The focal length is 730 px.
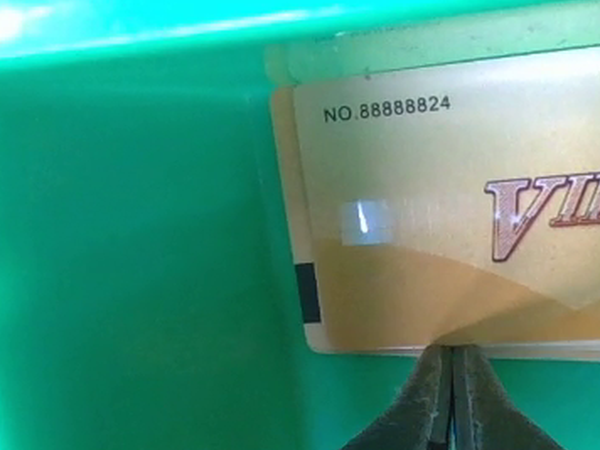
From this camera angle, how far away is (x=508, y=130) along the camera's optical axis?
13.0 cm

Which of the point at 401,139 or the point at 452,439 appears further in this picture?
the point at 401,139

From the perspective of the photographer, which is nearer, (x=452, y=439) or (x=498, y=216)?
(x=452, y=439)

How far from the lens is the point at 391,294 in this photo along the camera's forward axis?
145 millimetres

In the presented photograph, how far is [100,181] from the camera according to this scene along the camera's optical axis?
0.356ft

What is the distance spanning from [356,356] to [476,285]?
0.031 m

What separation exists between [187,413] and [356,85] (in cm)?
6.6

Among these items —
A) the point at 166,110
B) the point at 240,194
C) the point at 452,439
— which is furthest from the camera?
the point at 240,194

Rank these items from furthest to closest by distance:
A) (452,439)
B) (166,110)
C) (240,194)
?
(240,194) → (166,110) → (452,439)

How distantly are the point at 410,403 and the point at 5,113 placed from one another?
64 mm

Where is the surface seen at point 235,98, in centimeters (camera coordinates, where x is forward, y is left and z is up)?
(14.4, 1.1, 2.3)

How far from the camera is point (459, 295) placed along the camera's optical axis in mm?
140

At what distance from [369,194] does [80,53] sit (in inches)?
2.84

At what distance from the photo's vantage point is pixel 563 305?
132 millimetres

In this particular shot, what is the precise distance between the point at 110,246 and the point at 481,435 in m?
0.058

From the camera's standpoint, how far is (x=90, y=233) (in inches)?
4.19

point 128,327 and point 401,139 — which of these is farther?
point 401,139

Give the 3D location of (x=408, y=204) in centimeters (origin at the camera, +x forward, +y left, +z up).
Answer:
(14.0, -2.1, 0.4)

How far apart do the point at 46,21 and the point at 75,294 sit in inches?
1.47

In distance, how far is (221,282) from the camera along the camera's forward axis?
0.447 ft

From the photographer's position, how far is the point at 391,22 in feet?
0.226

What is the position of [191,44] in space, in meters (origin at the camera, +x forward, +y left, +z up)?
(0.076, 0.010, 0.017)

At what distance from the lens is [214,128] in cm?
13.7
